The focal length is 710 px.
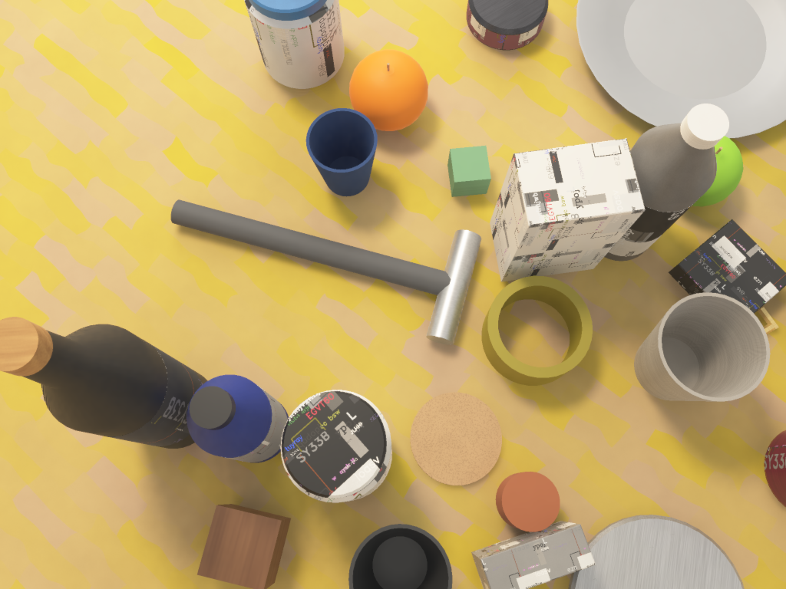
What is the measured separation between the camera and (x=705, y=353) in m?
0.665

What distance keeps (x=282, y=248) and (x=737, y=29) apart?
0.549m

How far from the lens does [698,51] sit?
0.770 meters

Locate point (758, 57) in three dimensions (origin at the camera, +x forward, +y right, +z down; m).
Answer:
(0.768, 0.395, -0.256)

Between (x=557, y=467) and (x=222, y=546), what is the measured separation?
0.305 meters

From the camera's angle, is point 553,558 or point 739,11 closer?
point 553,558

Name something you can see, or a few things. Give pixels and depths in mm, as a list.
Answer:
- box (731,268): 680 mm
- block (469,171): 698 mm

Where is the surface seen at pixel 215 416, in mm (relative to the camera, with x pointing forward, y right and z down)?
(501, -125, 86)

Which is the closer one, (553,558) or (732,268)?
(553,558)

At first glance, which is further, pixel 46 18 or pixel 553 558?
pixel 46 18

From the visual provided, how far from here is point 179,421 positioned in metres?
0.579

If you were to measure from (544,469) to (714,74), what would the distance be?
0.459m

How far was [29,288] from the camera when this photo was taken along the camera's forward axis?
706mm

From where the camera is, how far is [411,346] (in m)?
0.689

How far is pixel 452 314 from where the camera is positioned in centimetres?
67.1

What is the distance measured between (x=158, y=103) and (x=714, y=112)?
547 mm

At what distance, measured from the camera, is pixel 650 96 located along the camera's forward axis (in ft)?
2.459

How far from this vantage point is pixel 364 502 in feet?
2.132
